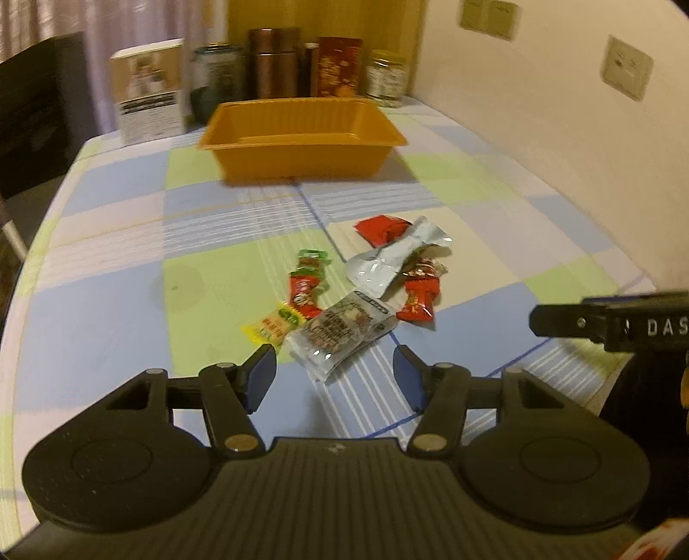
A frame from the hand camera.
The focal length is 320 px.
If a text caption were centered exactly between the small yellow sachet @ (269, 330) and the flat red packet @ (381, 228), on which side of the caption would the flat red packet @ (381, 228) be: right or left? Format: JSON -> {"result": "right"}
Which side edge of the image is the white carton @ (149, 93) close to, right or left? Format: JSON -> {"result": "left"}
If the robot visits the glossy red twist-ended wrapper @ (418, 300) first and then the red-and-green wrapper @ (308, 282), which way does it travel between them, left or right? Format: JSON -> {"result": "left"}
